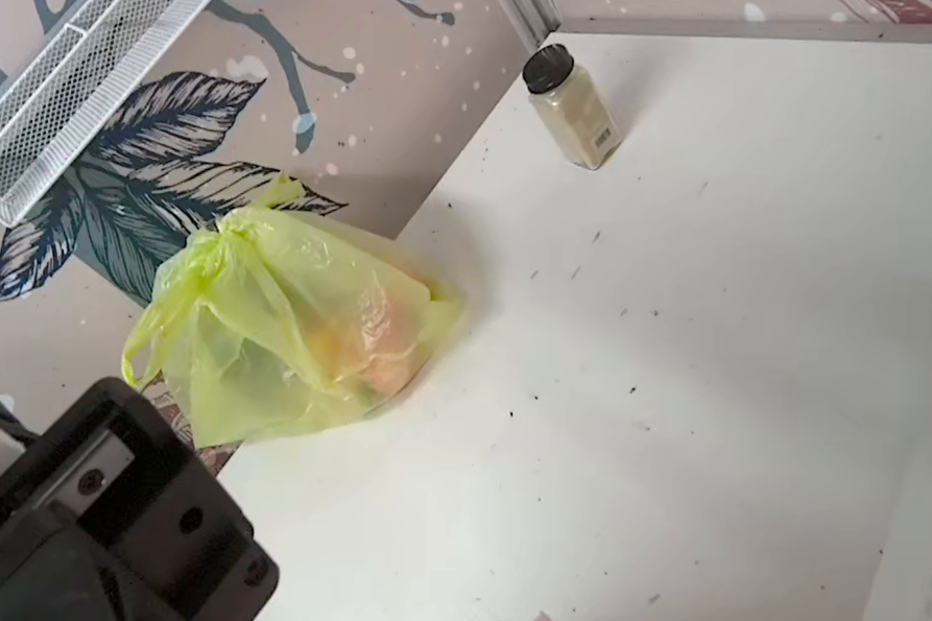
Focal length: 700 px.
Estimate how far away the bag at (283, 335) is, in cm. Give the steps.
Physical span: about 21.0 cm
Endpoints: (183, 249), (371, 411)
Span in pixels = sqrt((371 - 183)^2 + (411 - 249)^2) = 248 px
Depth = focal length * physical span / span in pixels = 700 * 21.0 / 248 = 59.3 cm
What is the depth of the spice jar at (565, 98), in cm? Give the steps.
Physical span: about 11.2 cm
Endpoints: (536, 51), (605, 160)
Span in pixels = sqrt((605 - 536)^2 + (160 - 51)^2) = 129 px
Depth = focal length * physical span / span in pixels = 700 * 11.2 / 129 = 60.8 cm
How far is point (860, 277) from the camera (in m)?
0.448
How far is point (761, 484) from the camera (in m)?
0.417
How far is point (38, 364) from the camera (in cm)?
69.6
